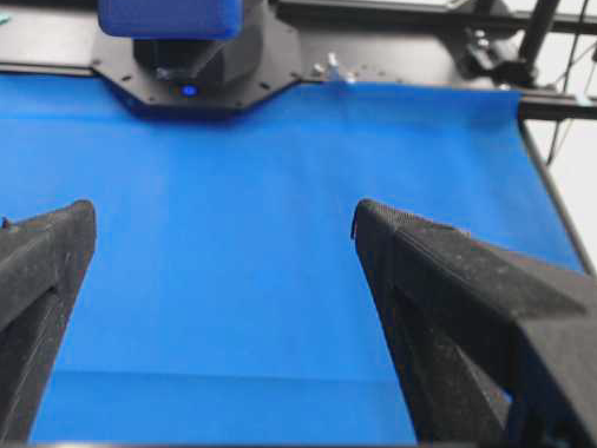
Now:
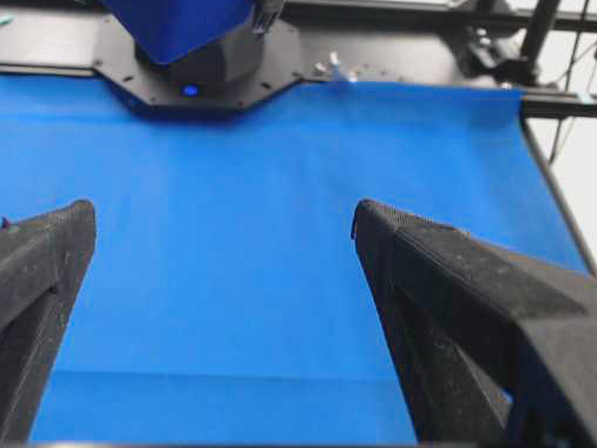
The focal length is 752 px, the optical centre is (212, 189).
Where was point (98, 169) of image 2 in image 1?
[97, 168]
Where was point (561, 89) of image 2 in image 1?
[558, 90]
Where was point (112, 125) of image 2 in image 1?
[111, 125]
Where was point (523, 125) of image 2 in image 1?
[521, 127]
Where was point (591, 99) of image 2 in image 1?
[589, 101]
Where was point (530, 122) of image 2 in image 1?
[528, 123]
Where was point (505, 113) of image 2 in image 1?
[503, 115]
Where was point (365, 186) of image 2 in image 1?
[363, 186]
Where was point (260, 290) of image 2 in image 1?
[258, 291]
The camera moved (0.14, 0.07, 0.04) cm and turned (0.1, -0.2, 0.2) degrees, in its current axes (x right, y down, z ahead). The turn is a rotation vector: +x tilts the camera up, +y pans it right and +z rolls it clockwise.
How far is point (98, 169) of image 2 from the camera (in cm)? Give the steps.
Match in image 1: (97, 168)
Lens distortion: small
Without the rotation = (97, 168) rotated by (-0.1, 0.2, -0.2) degrees = (100, 170)
Parallax in x = 100 - 98 = 2 px, too small to triangulate
Depth by eye ≈ 59.6 cm
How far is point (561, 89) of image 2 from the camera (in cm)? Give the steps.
Match in image 1: (558, 90)
Lens distortion: small
Without the rotation = (558, 90) rotated by (-0.1, 0.2, -0.2) degrees = (561, 90)
Parallax in y = 90 - 89 = 1 px, too small to triangulate
Depth by eye ≈ 72.5 cm
